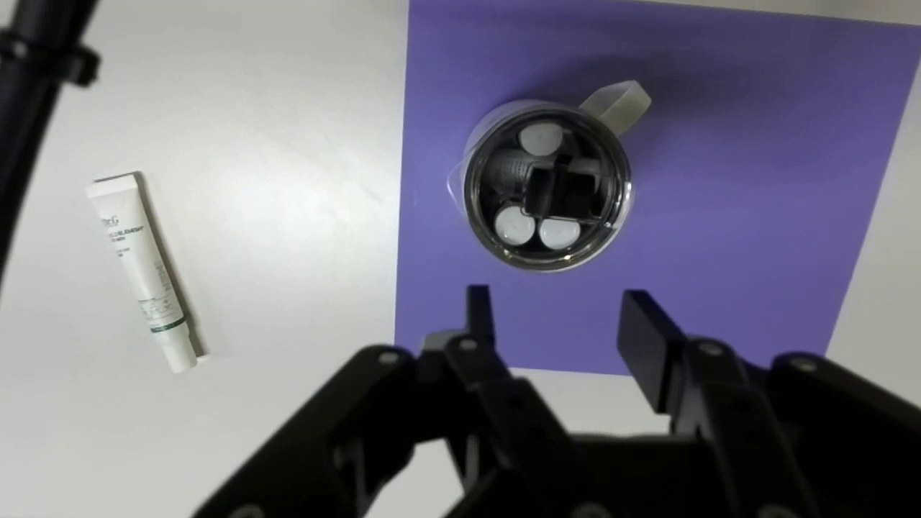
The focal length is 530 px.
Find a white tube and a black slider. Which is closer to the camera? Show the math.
White tube: at (143, 259), depth: about 36.3 cm
Black slider: at (560, 193), depth: about 26.9 cm
Comparison: 26.9 < 36.3
Closer: black slider
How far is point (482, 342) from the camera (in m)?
0.128
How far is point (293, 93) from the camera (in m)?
0.343
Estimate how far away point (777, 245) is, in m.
0.376
